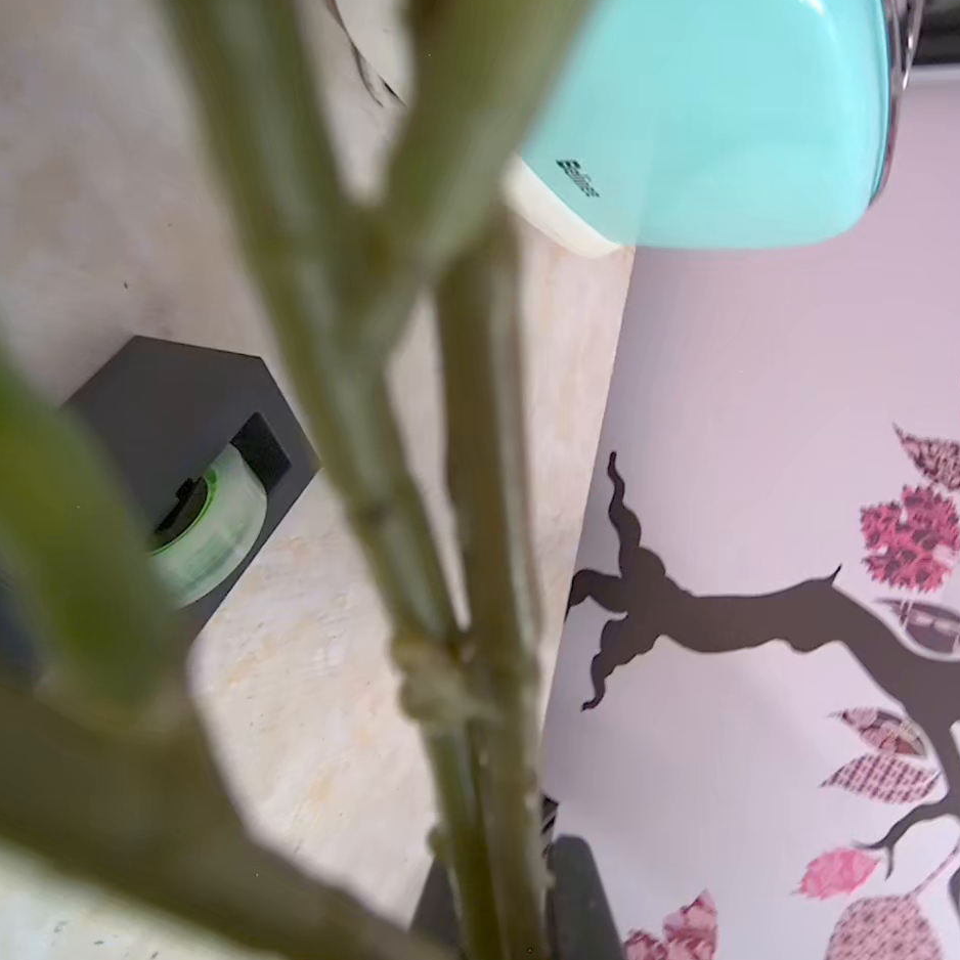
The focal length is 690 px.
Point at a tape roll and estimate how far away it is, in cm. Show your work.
Position in the image: (206, 535)
Opposite edges: (179, 496), (241, 565)
Size in pixels = sqrt((241 - 179)**2 + (565 - 496)**2) = 93 px
Real size ~ 2.4 cm
Depth = focal length * real size / size in pixels = 690 * 2.4 / 93 = 17.8 cm
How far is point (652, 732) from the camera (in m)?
0.698
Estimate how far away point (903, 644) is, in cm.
60.1
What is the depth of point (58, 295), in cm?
19.7
